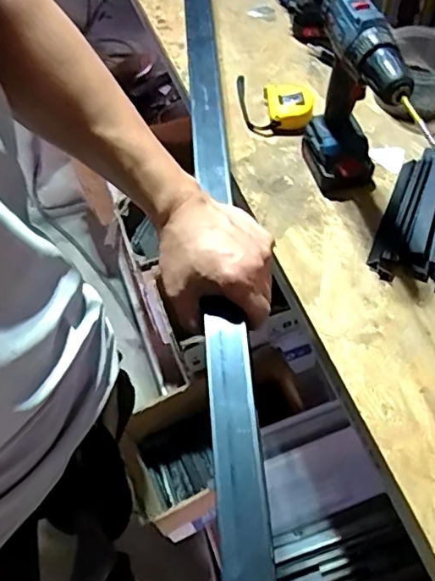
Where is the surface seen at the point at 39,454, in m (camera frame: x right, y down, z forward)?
(-0.115, 0.108, 0.376)

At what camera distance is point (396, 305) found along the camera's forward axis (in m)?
0.567

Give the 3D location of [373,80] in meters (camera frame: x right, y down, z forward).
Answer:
(0.152, -0.203, 0.493)

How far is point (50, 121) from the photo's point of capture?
0.470 meters

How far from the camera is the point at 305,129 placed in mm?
692

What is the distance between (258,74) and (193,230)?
45.3cm

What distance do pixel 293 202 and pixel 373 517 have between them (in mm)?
497

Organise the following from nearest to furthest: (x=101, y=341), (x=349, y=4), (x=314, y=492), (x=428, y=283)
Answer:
(x=101, y=341)
(x=349, y=4)
(x=428, y=283)
(x=314, y=492)

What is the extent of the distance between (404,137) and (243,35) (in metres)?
0.347

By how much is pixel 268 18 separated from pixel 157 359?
0.835 metres

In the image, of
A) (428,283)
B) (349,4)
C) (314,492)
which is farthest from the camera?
(314,492)

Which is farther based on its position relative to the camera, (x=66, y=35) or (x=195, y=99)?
(x=195, y=99)

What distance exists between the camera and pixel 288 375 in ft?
3.634

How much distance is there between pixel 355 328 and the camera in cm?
55.3

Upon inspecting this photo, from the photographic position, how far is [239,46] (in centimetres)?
87.4

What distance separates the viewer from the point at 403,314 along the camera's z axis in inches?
22.00

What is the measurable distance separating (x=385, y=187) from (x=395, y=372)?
0.873ft

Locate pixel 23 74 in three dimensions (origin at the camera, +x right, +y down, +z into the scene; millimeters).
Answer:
(-150, -172, 445)

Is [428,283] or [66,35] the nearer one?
[66,35]

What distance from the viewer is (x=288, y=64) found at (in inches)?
32.40

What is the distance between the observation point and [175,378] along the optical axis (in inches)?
53.40

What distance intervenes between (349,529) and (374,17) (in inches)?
27.76

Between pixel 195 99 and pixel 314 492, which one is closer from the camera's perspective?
pixel 195 99
